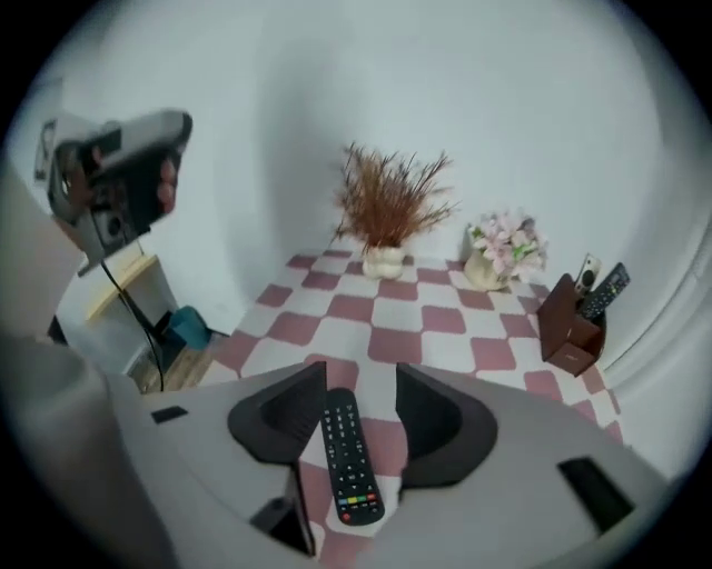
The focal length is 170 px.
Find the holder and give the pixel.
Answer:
(571,323)

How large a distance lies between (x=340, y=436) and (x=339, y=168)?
0.488m

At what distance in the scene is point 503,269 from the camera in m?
0.283

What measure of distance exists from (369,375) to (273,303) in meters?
0.242

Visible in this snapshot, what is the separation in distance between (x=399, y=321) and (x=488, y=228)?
26.9 cm

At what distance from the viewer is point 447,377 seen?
77mm

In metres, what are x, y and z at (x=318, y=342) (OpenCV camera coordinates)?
(-0.066, 0.098, 0.265)

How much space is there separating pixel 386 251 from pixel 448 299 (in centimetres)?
17.3

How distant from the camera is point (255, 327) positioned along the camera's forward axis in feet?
0.932

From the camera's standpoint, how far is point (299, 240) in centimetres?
49.3

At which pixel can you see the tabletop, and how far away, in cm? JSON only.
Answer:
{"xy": [423, 316], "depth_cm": 30.9}

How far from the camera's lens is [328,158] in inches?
13.44

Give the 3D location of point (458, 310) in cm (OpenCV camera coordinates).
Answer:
(20.8, 5.7, 31.8)

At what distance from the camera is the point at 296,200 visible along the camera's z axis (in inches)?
16.38

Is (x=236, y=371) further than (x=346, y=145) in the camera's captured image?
No

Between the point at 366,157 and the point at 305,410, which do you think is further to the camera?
the point at 366,157

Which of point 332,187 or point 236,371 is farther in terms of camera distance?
point 332,187

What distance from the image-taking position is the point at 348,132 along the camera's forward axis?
0.300 meters

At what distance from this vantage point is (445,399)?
6.1 cm
